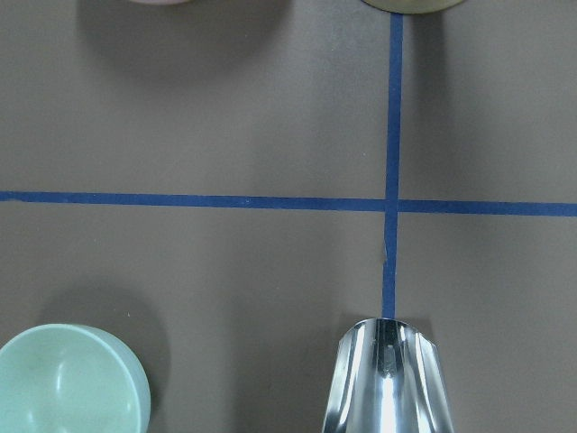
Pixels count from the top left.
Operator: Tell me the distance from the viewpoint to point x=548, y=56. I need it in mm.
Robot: 320 millimeters or so.
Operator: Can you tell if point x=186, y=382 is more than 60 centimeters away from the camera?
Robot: No.
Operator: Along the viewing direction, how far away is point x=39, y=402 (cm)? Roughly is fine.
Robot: It's about 36 centimeters away.
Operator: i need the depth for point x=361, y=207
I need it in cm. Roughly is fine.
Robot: It's 34 centimeters away.
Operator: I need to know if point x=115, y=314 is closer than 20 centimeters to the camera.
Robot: No.
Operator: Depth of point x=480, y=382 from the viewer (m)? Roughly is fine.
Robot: Approximately 0.31 meters.
